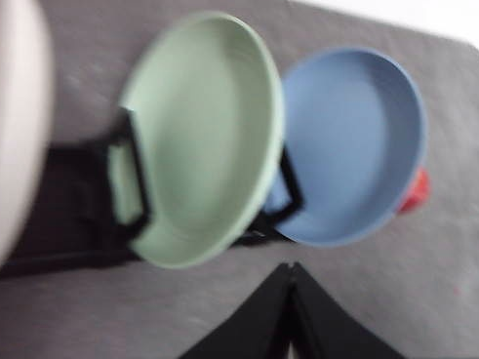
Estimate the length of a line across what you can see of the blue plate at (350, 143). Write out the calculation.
Physical size ≈ 18.5 cm
Opposite edges: (347, 242), (357, 50)
Apparent size = sqrt((357 - 347)^2 + (242 - 50)^2) = 192 px
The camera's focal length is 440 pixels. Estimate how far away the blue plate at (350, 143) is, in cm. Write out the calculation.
Distance = focal length * physical size / apparent size = 440 * 18.5 / 192 = 42.4 cm
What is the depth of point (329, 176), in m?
0.46
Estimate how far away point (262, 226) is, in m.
0.45
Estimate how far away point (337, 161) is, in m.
0.46
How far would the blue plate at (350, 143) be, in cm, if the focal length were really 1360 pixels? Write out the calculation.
Distance = focal length * physical size / apparent size = 1360 * 18.5 / 192 = 131.0 cm
